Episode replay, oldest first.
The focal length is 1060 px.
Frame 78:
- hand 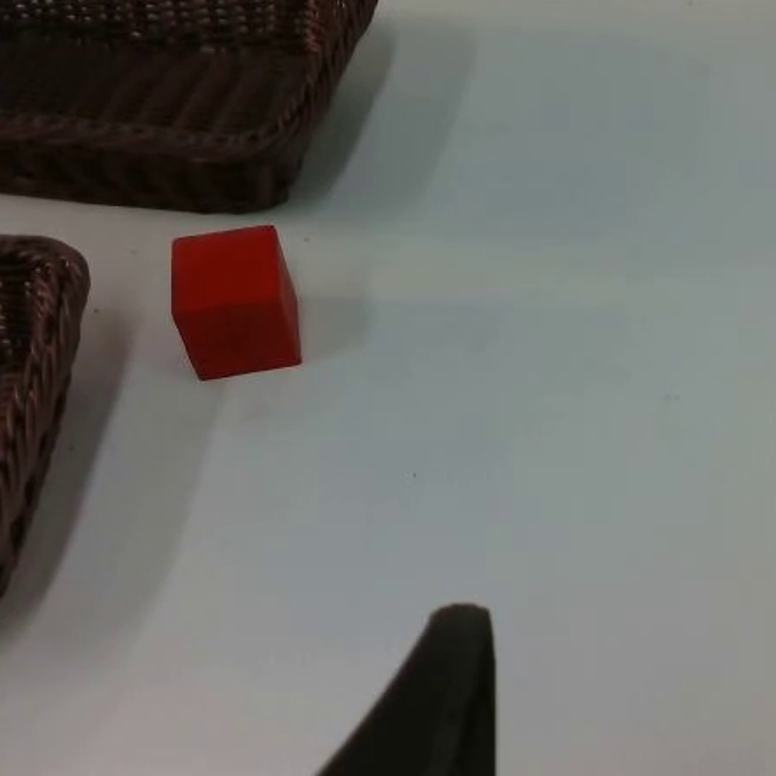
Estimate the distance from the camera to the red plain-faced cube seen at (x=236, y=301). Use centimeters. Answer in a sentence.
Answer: That's 46.9 centimetres.
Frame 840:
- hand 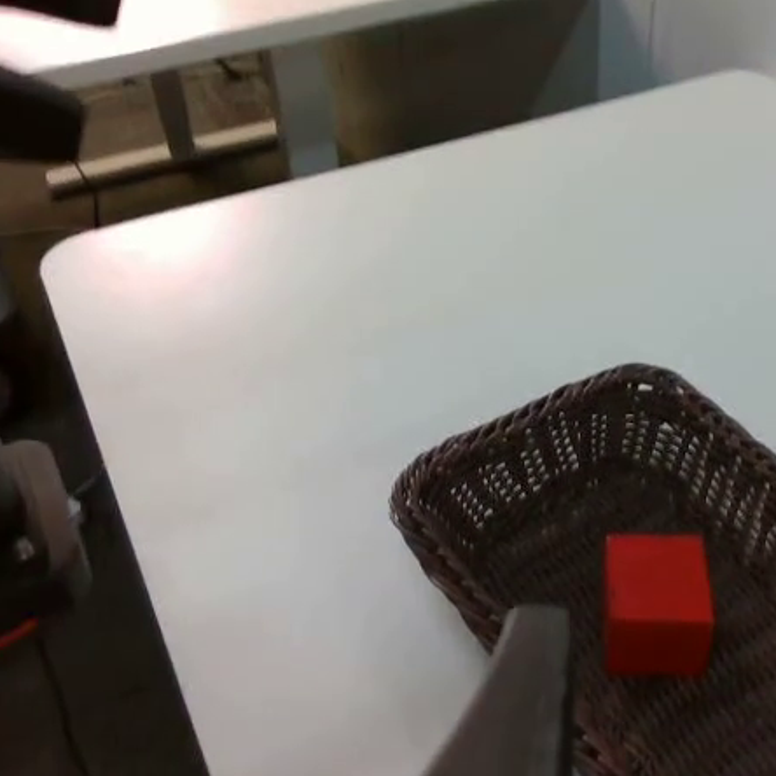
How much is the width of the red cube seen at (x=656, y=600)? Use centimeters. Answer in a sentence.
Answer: I'd say 5.1 centimetres.
